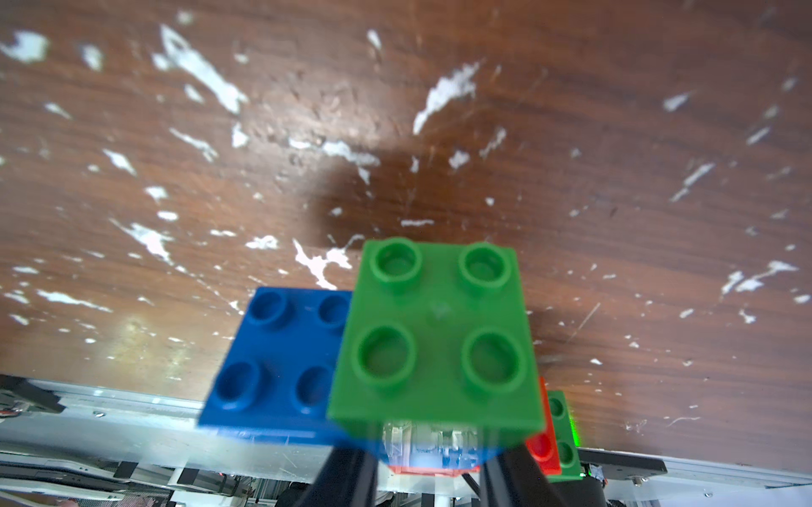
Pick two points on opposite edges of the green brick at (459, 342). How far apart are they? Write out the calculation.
Actual span ≈ 3.4 cm
Opposite edges: (344, 334), (532, 348)
Span in pixels = sqrt((532 - 344)^2 + (348 - 334)^2) = 189 px
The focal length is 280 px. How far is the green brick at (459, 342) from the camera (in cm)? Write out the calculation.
Distance from the camera = focal length * actual span / span in pixels = 280 * 3.4 / 189 = 5.0 cm
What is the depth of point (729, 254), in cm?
8.9
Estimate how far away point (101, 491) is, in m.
0.503
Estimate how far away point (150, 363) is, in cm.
17.7
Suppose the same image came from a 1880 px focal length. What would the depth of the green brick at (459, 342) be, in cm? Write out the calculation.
Distance from the camera = focal length * actual span / span in pixels = 1880 * 3.4 / 189 = 33.8 cm
